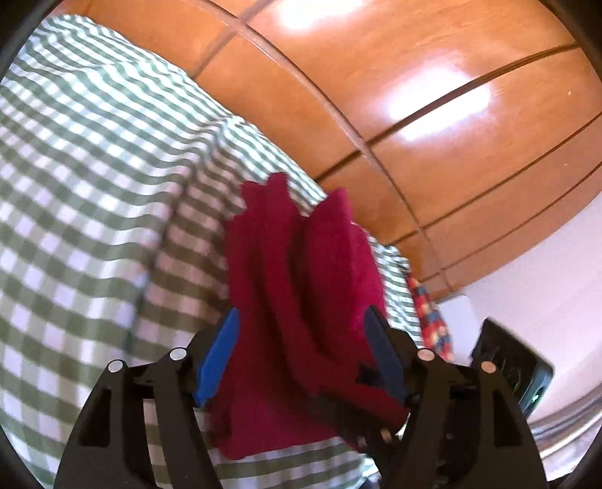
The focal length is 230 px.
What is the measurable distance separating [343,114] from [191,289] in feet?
1.432

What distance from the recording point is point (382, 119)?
42.8 cm

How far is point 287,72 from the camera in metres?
0.341

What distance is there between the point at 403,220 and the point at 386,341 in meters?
0.677

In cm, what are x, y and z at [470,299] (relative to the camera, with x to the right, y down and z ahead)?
(100.9, 29.3, 109.1)

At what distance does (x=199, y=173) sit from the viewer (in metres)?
0.240

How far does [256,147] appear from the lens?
364 mm

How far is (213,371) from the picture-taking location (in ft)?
0.244

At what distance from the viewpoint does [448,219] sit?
2.269ft

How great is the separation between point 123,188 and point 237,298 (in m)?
0.151

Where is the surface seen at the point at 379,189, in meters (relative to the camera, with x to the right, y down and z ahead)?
(0.209, -0.164, 0.583)

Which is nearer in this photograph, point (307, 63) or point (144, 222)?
point (144, 222)

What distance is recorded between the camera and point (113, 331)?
111 millimetres

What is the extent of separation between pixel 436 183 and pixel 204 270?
63.9 cm

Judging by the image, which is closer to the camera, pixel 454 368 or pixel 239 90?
pixel 454 368

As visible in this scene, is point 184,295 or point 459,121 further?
point 459,121

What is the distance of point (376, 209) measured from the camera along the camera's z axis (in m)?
0.638
